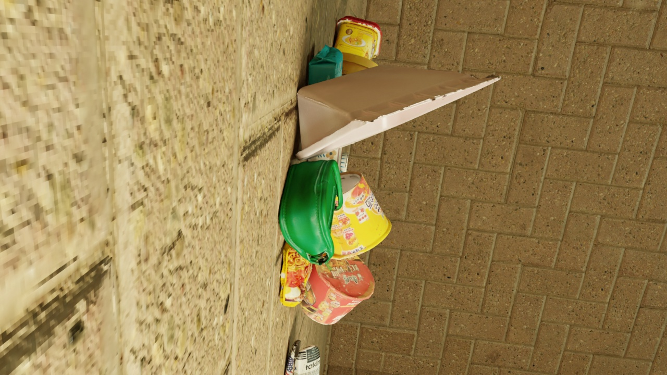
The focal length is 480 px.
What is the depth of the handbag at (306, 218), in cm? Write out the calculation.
Opposite edges: (330, 159), (311, 263)
Physical size ≈ 15.1 cm
Size in pixels = √((330 − 311)² + (263 − 159)²) = 106 px
Depth = focal length × physical size ÷ size in pixels = 480 × 15.1 ÷ 106 = 68.4 cm
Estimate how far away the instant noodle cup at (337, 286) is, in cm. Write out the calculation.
Opposite edges: (305, 291), (374, 291)
Physical size ≈ 13.8 cm
Size in pixels = 374 − 305 = 69 px
Depth = focal length × physical size ÷ size in pixels = 480 × 13.8 ÷ 69 = 96.0 cm
